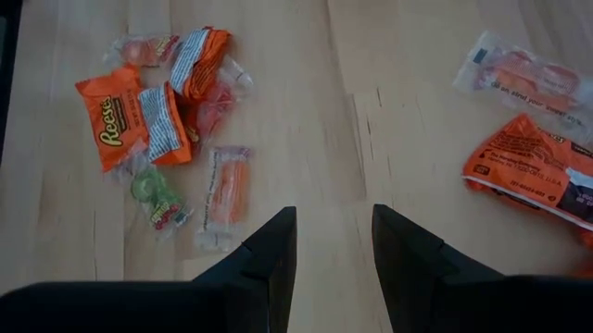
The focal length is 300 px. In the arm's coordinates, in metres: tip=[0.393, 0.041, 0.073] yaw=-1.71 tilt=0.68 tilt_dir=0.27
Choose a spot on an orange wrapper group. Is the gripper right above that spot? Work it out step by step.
Orange wrapper group: pixel (109, 92)
Spot straight below the gripper: (356, 230)
Gap right in the image ≈ -0.195 m
Gap up in the image ≈ 0.115 m
Image right, in the arm's axes = (cos(yaw), sin(yaw)) = (cos(-1.71), sin(-1.71)) = (-0.139, -0.990)
Image up, in the arm's axes = (-sin(yaw), cos(yaw)) = (0.990, -0.139)
Move = gap right × image right + gap up × image up = -0.195 × (-0.139, -0.990) + 0.115 × (0.990, -0.139) = (0.141, 0.177) m
Goal = tip + move = (0.393, 0.041) + (0.141, 0.177) = (0.534, 0.218) m
Distance to move = √(0.141² + 0.177²) = 0.226 m
Lined up (within 0.02 m)? 0.226 ≥ 0.02, so no
